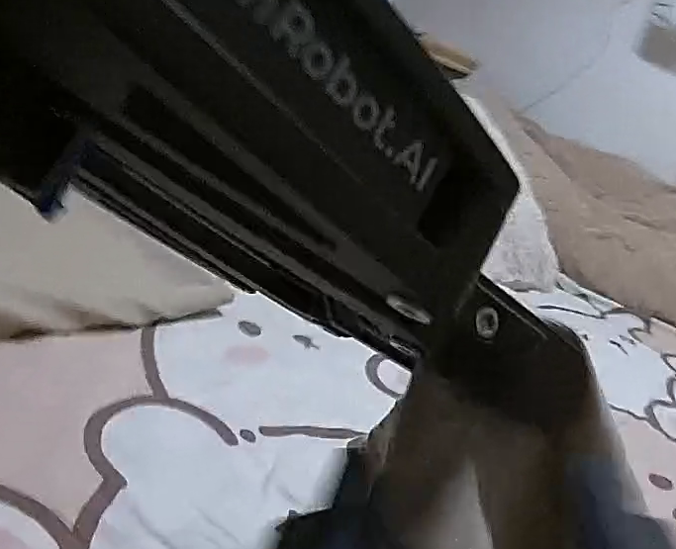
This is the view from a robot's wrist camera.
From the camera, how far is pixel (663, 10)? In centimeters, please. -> 106.0 centimeters.
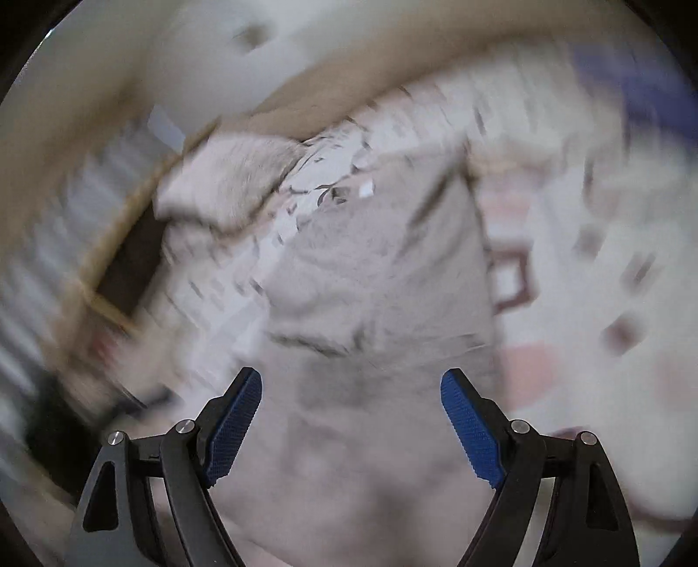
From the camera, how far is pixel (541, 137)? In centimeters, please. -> 24.3 centimeters.
